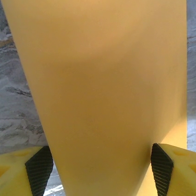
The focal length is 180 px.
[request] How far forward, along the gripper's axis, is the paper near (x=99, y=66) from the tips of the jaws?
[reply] 0.007 meters.
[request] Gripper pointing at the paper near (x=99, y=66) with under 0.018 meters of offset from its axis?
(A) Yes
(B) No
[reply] (B)
